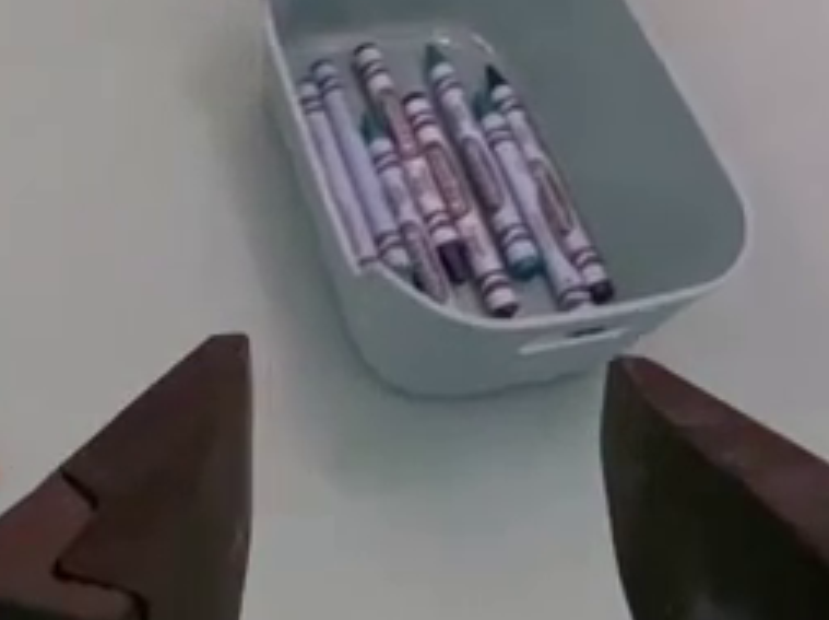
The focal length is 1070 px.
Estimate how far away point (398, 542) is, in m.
0.263
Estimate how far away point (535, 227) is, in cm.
32.1
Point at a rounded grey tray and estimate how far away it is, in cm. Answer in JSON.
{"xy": [663, 175], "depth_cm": 30.1}
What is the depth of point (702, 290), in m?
0.255
